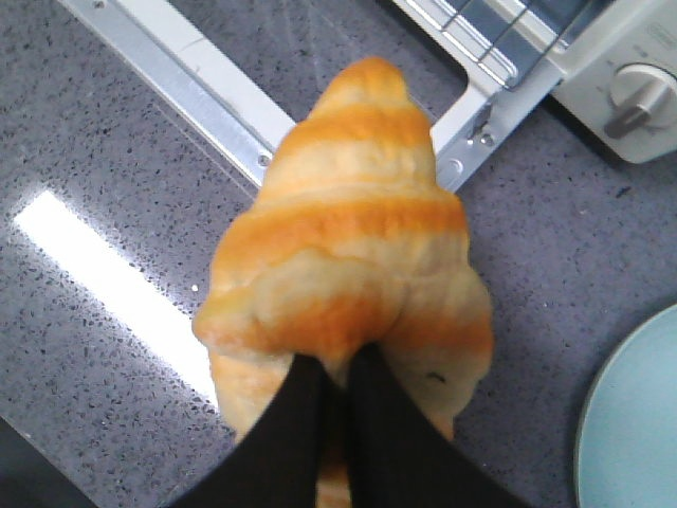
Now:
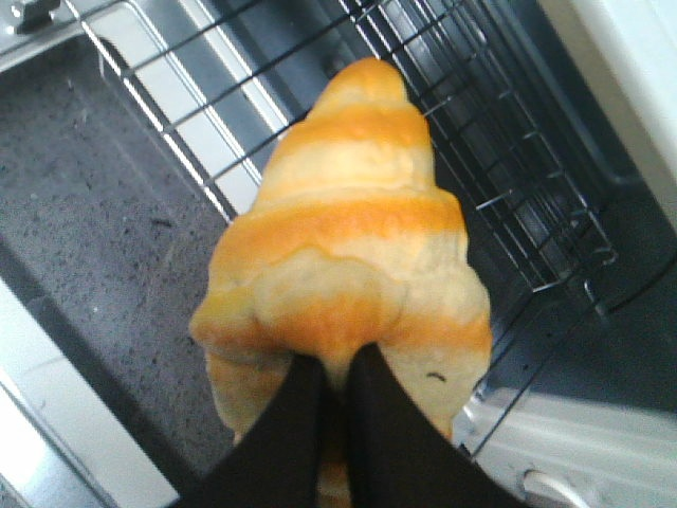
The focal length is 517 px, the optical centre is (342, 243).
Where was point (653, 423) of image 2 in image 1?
out of view
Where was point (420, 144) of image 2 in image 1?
moved
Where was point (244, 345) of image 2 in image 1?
moved
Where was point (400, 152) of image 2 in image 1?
moved
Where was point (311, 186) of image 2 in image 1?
moved
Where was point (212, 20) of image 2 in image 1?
out of view
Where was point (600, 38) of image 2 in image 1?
out of view
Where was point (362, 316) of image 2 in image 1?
moved
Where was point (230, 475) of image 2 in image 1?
on the gripper
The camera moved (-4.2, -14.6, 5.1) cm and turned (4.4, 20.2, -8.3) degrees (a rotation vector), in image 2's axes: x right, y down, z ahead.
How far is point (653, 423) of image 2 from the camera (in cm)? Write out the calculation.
Same point in image 1: out of view, so can't triangulate
Depth ≈ 18.5 cm
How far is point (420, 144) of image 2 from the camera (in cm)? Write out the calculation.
Same point in image 1: it moved, so can't triangulate
Depth ≈ 13.0 cm
